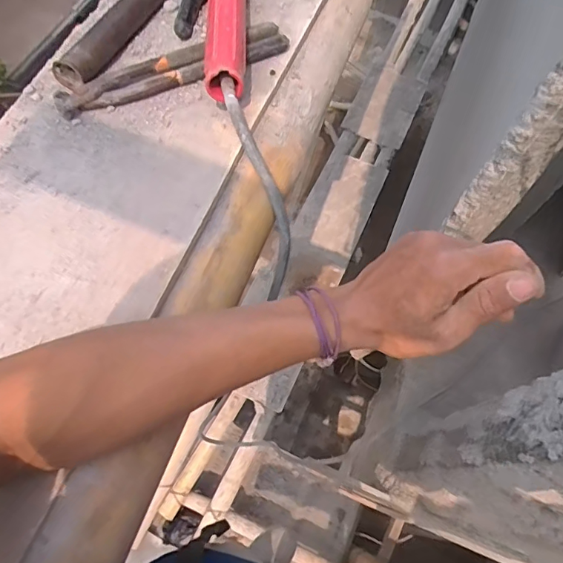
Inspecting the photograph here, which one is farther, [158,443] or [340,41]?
[340,41]

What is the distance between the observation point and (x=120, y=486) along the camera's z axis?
32.4 centimetres

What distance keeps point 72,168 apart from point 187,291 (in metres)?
0.156

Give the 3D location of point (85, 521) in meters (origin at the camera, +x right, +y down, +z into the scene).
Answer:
(-0.125, 0.153, 0.309)

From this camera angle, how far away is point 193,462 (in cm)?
226.1

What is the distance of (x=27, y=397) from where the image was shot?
0.853 feet

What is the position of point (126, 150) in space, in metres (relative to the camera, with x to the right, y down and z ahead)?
(-0.136, -0.115, 0.423)

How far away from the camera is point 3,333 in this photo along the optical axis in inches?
13.84

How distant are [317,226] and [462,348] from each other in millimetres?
1765

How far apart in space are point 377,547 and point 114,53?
7.999ft

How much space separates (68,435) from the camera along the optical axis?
27.0 cm

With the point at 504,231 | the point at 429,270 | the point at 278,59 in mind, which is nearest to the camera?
the point at 429,270

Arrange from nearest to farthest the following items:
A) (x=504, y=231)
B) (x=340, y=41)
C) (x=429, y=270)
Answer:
1. (x=429, y=270)
2. (x=340, y=41)
3. (x=504, y=231)

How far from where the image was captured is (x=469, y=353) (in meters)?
1.118

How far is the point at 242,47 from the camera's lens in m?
0.416

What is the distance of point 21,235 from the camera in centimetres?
38.7

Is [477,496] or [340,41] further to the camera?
[477,496]

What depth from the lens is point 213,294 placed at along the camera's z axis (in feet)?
1.271

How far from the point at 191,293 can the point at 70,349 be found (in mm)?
115

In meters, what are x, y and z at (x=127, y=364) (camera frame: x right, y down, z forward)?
(-0.091, 0.049, 0.285)

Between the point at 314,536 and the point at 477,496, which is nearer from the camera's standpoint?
the point at 477,496

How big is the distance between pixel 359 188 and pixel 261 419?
1.481 meters

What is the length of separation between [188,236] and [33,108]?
0.221 meters
